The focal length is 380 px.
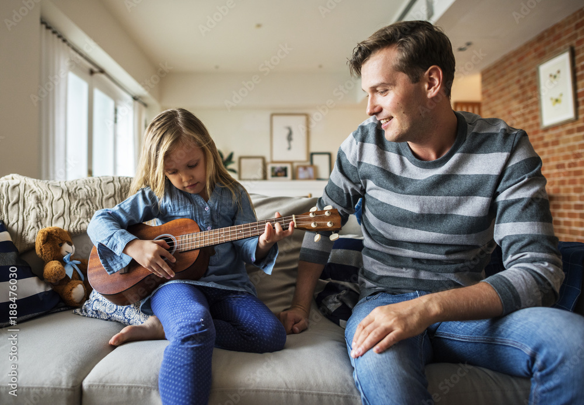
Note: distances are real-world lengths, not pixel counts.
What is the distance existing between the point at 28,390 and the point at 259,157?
19.3 ft

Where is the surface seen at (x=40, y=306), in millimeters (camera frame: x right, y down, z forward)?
(-829, 344, 1249)

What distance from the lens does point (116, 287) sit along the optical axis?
1.15 m

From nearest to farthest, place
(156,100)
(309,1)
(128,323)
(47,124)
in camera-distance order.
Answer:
(128,323) < (47,124) < (309,1) < (156,100)

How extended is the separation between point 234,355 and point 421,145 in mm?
785

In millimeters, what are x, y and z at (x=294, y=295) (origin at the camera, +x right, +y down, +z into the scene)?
(9, 312, 1269)

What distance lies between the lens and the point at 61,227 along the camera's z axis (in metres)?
1.44

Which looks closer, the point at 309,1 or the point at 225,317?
the point at 225,317

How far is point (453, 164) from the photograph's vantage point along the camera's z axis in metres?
1.05

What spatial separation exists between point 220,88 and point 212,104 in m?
0.29

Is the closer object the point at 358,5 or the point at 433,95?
the point at 433,95

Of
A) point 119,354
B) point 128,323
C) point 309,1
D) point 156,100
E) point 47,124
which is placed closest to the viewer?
point 119,354

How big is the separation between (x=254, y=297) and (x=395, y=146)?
65cm

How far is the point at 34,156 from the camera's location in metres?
3.02

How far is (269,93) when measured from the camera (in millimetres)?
6316

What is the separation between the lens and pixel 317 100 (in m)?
6.37

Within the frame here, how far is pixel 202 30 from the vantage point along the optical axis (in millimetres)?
4750

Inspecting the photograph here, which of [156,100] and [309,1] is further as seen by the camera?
[156,100]

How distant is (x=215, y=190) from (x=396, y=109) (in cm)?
68

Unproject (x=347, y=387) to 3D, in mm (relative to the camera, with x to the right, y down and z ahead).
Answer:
(128, 427, 873)

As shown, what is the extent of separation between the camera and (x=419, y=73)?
3.45 feet

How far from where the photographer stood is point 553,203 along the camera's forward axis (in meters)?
3.93

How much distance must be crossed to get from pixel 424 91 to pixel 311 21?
3.99 metres
